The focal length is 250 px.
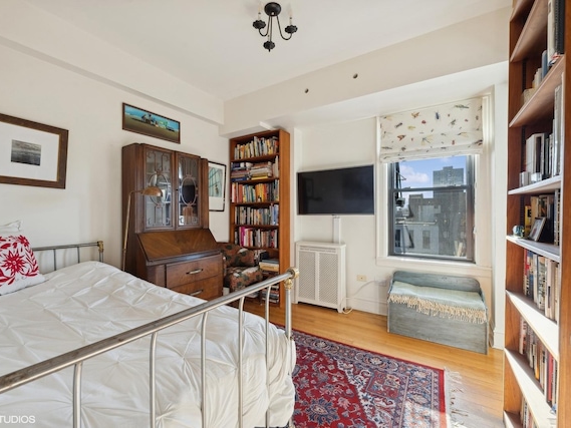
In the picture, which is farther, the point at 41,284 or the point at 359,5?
the point at 359,5

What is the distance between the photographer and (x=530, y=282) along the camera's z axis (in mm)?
1306

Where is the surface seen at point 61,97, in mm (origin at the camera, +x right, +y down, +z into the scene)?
(-1910, -991, 2025)

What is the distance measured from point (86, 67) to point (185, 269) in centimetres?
197

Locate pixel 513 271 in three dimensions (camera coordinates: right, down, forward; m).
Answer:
(1.23, 0.31, 1.41)

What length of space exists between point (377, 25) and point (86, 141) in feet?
9.04

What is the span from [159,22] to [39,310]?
2232 mm

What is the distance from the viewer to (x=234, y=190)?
3.67 metres

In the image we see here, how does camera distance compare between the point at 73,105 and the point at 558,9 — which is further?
the point at 73,105

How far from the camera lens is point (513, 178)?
56.3 inches

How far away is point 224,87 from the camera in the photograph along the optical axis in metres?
3.08

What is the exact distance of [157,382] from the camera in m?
0.77

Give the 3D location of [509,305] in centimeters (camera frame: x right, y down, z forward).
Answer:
(123, 50, 143)

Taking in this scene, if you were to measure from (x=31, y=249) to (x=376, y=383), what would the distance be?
271 centimetres

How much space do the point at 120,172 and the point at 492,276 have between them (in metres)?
3.79

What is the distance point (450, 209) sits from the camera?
2865 millimetres

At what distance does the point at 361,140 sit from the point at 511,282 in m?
2.19

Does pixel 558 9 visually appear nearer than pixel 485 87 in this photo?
Yes

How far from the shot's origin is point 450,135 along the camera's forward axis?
268cm

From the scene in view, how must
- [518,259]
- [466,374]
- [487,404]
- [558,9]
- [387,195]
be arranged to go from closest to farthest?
[558,9], [518,259], [487,404], [466,374], [387,195]

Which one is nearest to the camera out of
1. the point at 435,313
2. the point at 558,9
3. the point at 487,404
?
the point at 558,9

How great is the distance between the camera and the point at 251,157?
3.57 meters

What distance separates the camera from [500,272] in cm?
228
